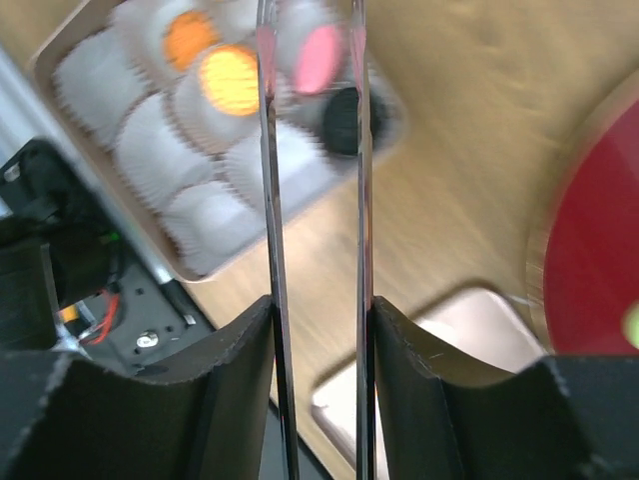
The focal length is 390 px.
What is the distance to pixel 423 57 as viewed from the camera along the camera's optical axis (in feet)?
0.861

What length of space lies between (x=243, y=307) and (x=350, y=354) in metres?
0.095

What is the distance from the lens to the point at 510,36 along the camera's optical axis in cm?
25.4

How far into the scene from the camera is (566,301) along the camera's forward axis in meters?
0.281

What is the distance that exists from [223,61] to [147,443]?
0.820 feet

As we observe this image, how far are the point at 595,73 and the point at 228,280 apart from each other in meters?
0.297

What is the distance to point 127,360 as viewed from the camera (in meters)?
0.338

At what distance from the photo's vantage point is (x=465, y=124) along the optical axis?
26.8 cm

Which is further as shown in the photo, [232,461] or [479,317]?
[479,317]

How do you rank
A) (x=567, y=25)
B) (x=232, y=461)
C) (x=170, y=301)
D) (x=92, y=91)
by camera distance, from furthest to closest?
(x=170, y=301)
(x=92, y=91)
(x=567, y=25)
(x=232, y=461)

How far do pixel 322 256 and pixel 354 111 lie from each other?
108 millimetres

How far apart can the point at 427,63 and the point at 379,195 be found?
0.310ft

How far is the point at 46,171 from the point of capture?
30.9 centimetres

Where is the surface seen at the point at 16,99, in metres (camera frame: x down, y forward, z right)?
(-0.113, 0.305, -0.242)

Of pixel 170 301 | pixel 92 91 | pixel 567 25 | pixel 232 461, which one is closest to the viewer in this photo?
pixel 232 461

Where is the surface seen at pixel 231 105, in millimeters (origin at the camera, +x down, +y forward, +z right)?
(-93, 263, -63)

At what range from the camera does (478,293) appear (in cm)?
28.9

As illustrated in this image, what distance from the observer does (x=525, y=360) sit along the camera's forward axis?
29.6 cm

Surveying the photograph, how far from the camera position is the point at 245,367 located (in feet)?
0.298

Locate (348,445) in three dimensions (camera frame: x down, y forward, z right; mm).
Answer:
(172, 331, 21)

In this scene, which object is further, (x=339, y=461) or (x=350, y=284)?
(x=339, y=461)

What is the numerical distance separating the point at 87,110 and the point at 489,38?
0.923 feet
